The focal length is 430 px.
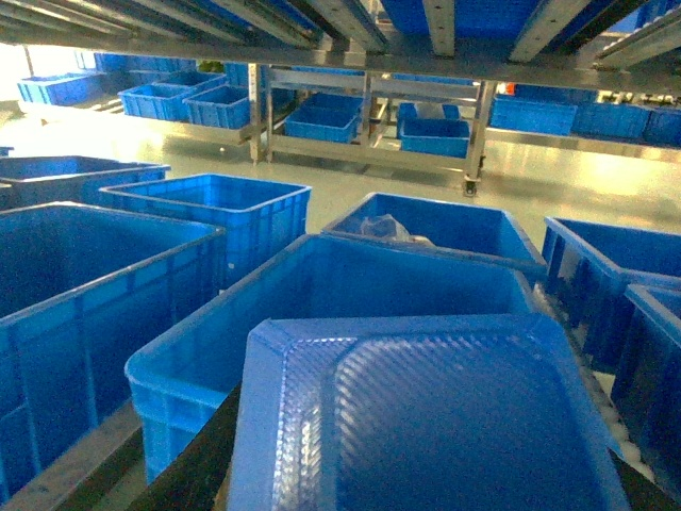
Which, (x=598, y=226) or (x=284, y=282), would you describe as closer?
(x=284, y=282)

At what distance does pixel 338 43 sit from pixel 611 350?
81.6cm

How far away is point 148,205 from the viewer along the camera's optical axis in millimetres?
811

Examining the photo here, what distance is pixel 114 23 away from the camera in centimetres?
96.9

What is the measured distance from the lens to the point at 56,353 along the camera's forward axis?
1.262ft

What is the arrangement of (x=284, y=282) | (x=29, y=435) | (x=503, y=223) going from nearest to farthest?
(x=29, y=435), (x=284, y=282), (x=503, y=223)

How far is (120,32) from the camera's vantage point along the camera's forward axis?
104.2cm

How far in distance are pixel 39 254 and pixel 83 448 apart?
0.428 metres

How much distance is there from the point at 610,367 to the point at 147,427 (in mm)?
626

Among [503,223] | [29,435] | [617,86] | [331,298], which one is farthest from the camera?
[503,223]

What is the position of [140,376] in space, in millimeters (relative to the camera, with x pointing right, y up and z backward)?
(-136, -72, -279)

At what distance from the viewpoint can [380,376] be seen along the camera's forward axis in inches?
3.94

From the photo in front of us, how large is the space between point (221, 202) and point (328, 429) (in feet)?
3.951

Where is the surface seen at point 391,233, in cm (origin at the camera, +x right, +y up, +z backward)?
(8.2, 6.5, -85.8)

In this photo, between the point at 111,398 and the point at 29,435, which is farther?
the point at 111,398

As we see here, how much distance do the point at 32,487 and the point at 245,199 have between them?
3.015 ft

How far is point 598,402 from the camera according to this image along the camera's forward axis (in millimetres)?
600

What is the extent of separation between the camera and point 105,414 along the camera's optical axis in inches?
17.47

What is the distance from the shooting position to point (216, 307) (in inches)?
15.56

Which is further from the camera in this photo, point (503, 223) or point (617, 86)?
point (503, 223)

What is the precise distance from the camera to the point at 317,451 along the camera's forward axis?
8.2 centimetres

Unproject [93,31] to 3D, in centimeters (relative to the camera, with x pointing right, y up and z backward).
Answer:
(-64.0, 58.6, -106.7)

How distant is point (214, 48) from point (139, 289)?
809mm
